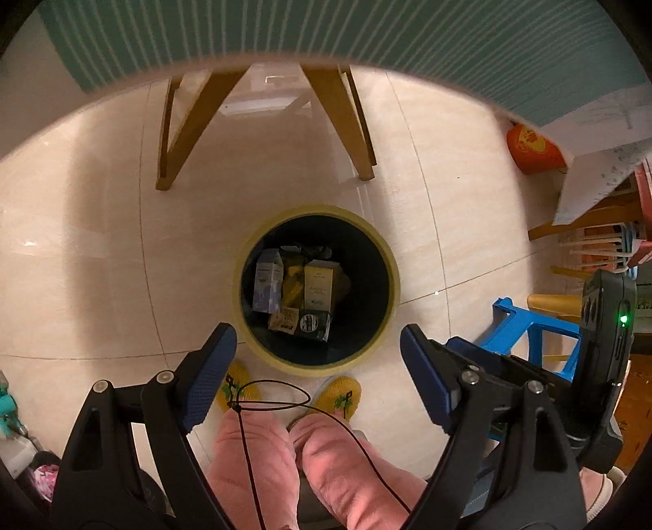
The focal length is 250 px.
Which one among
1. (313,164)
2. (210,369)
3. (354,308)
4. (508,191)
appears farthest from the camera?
(508,191)

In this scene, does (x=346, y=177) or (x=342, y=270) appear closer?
(x=342, y=270)

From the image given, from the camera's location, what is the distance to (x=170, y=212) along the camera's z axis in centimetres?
53.3

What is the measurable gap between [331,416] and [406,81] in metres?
1.055

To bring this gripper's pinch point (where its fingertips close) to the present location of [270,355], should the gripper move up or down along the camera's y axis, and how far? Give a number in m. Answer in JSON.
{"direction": "down", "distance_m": 0.102}

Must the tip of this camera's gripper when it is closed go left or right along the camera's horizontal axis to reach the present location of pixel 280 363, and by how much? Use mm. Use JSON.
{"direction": "left", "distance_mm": 56}

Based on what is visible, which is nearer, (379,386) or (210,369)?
(210,369)

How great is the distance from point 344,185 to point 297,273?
276 millimetres

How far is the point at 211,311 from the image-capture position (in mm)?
554

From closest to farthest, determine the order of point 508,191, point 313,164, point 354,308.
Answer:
point 354,308 < point 313,164 < point 508,191

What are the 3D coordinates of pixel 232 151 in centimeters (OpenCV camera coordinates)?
(-22.2, -27.3, 56.6)

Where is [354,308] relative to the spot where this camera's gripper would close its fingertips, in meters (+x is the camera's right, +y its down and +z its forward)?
(0.068, 0.062, 0.352)

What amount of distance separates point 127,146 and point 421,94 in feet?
3.140

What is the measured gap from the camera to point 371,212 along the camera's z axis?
624 mm

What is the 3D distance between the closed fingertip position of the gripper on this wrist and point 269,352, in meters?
0.242

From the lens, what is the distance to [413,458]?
25.13 inches

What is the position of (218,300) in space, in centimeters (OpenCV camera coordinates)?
(-24.1, 9.9, 55.9)

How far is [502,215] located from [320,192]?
26.69 inches

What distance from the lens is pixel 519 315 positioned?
1.852 feet

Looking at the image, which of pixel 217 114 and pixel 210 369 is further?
pixel 217 114

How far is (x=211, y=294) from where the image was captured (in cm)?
55.5

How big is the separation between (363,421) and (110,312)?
2.519 ft

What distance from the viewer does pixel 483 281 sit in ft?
2.280

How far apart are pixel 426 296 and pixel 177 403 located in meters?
0.678

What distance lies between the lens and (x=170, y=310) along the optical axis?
0.530m

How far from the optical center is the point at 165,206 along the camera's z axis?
53.0cm

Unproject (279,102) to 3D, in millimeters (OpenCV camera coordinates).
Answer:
(-113, -434, 594)
